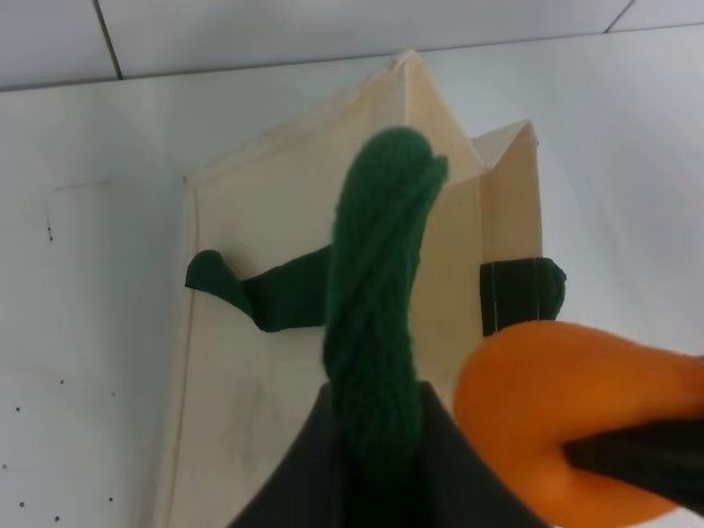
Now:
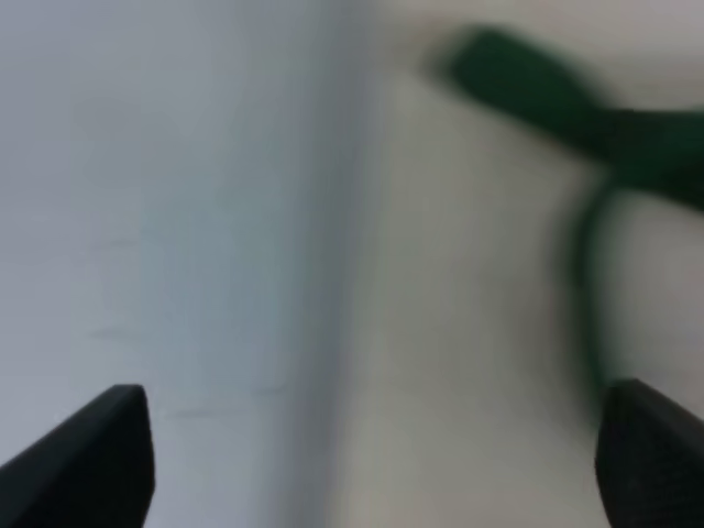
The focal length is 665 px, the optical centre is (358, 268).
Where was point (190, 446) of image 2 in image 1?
out of view
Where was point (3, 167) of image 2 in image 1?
out of view
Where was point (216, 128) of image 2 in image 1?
[83, 339]
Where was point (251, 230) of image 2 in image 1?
[103, 402]
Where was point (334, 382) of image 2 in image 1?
[154, 499]
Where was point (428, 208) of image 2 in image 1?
[214, 385]
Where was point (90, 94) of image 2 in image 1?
[2, 320]
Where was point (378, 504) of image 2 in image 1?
out of view
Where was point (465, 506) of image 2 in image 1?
out of view
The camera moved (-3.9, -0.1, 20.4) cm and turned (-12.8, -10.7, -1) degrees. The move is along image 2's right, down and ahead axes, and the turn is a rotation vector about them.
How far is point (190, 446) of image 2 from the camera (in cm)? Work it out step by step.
In image 1: out of view, so can't triangulate
Depth by eye ~ 28.3 cm
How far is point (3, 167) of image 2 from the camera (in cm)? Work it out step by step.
In image 1: out of view, so can't triangulate
Depth by eye ~ 28.1 cm
